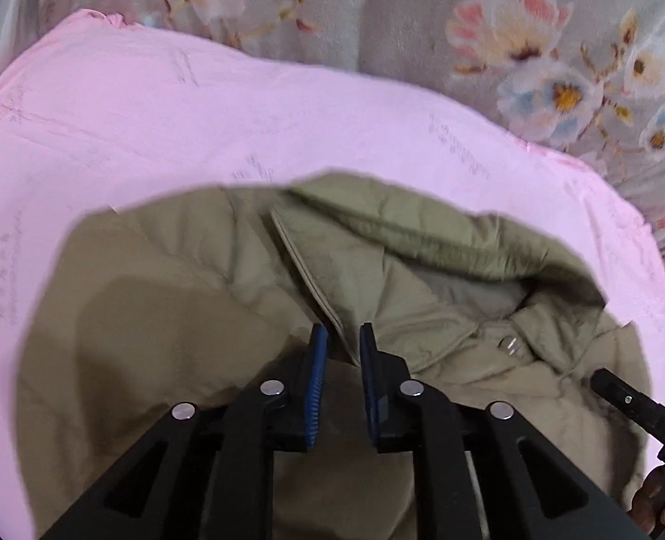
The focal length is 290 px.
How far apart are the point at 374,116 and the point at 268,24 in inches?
8.76

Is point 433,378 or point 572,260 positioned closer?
point 433,378

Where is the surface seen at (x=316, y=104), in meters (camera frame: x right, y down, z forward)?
(-0.019, -0.185, 0.291)

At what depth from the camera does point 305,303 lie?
0.149 meters

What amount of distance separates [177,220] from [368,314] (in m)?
0.117

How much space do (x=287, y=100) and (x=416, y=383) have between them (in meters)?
0.311

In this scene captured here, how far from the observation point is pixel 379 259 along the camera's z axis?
15.9 cm

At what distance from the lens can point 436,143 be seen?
0.988ft

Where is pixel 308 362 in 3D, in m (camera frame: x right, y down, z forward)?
(-0.008, 0.029, 0.089)

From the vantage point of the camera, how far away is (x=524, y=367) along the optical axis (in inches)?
5.75

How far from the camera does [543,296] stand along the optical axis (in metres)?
0.181

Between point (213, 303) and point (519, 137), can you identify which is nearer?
point (213, 303)

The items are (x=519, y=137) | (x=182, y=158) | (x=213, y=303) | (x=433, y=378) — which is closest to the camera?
(x=213, y=303)

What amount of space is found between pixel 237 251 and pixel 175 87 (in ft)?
0.729

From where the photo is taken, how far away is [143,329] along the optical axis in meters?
0.099

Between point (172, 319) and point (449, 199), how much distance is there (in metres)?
0.255

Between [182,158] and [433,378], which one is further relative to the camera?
[182,158]

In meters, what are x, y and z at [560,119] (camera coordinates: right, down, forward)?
(0.416, -0.269, 0.359)

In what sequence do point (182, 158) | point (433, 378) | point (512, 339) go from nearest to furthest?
point (433, 378), point (512, 339), point (182, 158)

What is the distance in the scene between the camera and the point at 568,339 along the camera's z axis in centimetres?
15.5

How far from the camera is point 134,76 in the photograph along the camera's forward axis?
0.670ft

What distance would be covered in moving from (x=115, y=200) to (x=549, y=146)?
0.670 meters

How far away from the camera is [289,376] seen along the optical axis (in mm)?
84
